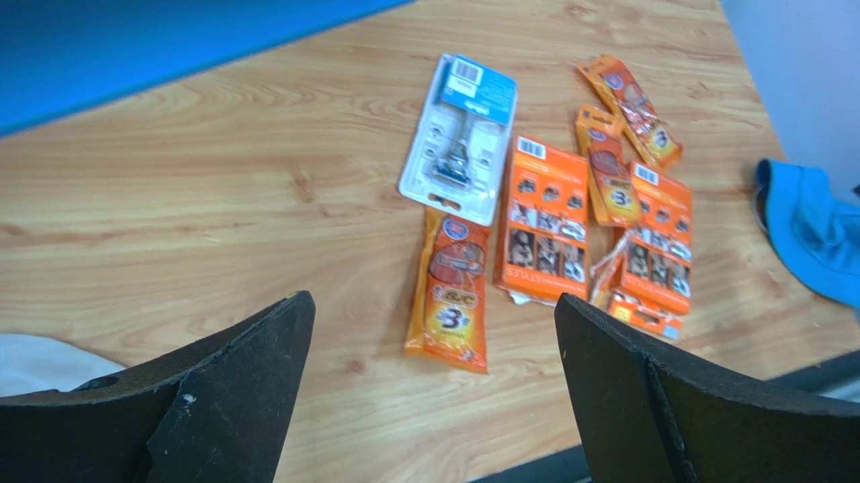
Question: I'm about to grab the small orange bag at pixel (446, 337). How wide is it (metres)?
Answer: 0.064 m

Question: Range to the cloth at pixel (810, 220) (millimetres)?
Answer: 630 mm

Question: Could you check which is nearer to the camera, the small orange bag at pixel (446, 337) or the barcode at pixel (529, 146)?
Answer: the small orange bag

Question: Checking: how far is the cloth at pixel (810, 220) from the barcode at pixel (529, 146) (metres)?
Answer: 0.471 m

